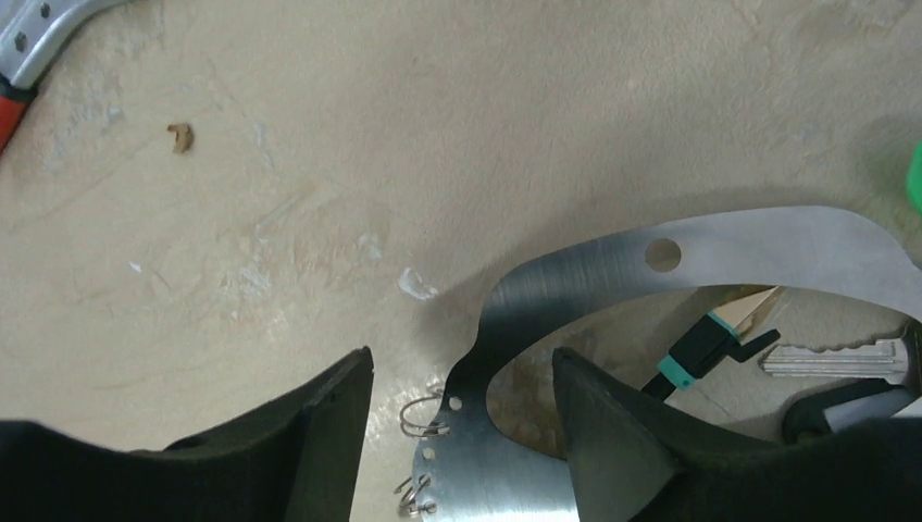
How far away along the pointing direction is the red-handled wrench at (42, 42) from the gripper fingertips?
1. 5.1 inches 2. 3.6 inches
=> 1
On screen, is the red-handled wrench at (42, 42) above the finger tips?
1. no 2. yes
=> 2
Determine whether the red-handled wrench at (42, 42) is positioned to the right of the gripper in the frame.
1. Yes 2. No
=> 2
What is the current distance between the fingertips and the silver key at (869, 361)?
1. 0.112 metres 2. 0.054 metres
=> 1
